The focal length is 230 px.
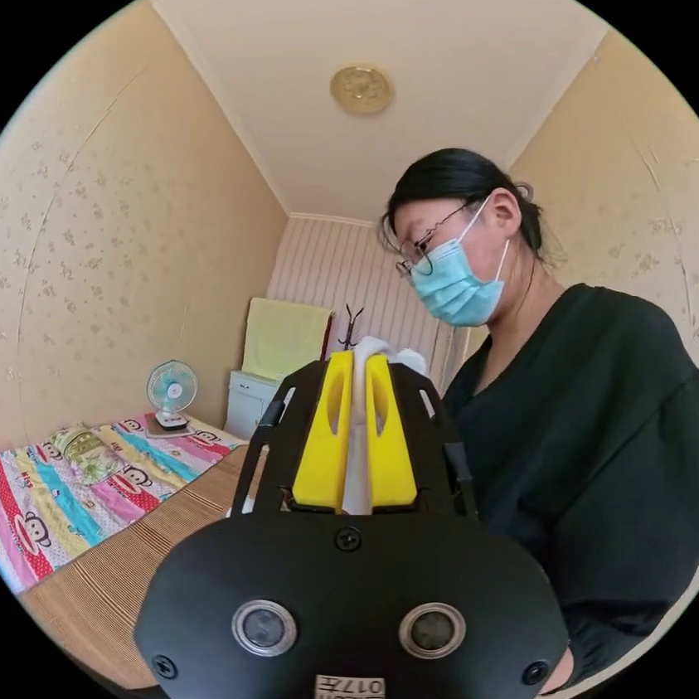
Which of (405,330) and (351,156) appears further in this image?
(405,330)

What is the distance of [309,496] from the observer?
0.060 meters

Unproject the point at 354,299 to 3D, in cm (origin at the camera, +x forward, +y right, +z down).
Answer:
(266.7, 5.5, -57.2)

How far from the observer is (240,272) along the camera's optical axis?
2161mm

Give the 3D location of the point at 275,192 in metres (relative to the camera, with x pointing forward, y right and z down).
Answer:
(2.331, -0.879, -1.835)

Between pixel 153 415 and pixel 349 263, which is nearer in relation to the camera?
pixel 153 415

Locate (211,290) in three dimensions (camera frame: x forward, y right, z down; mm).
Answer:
(1791, -1194, -510)

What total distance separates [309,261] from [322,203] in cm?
74.0

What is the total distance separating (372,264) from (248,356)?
1784mm

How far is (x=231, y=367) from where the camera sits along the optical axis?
2.325m

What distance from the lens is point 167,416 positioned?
1.279m

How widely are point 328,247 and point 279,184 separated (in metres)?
0.976

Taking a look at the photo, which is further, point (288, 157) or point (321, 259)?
point (321, 259)

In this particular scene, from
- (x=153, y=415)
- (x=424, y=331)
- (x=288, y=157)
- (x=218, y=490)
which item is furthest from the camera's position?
(x=424, y=331)

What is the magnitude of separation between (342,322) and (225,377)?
139.7 centimetres

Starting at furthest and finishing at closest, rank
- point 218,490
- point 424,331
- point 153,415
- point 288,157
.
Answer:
point 424,331, point 288,157, point 153,415, point 218,490

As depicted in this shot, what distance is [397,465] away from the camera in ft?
0.223

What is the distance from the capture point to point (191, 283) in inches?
60.63

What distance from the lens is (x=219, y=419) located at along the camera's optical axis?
85.95 inches

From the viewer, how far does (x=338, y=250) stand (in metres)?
2.761

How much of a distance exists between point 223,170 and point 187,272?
0.917 meters

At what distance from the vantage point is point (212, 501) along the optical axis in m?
0.786

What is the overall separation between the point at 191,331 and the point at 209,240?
744 millimetres
